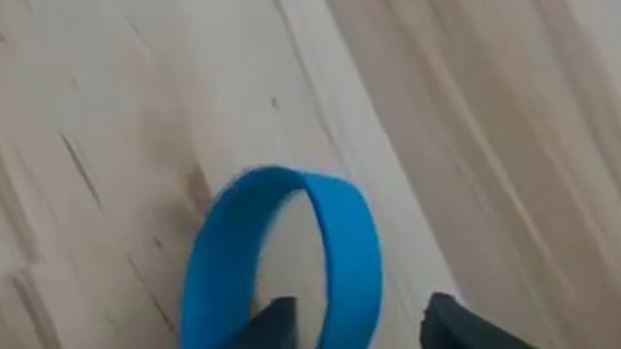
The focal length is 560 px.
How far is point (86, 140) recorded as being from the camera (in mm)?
138

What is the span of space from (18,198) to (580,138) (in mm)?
137

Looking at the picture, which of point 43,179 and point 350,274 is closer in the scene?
point 350,274

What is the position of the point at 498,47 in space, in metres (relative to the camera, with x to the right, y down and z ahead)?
(0.045, -0.030, 0.137)

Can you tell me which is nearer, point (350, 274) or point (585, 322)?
point (350, 274)

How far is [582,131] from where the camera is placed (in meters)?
0.133

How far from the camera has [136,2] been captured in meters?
0.143

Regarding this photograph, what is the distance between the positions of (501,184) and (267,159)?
56mm

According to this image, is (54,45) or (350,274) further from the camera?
(54,45)

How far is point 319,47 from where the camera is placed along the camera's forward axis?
0.457ft

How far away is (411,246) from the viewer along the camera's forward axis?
131 millimetres

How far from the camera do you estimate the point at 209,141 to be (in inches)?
5.39

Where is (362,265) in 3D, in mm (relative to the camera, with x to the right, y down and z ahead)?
(10, 18, 107)

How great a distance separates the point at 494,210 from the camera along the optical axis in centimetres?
13.1

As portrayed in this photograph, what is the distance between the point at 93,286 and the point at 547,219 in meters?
0.109

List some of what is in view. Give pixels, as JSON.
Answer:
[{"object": "blue rubber band", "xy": [331, 265]}]

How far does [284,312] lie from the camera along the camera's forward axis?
9.4 centimetres

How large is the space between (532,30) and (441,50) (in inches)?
0.89
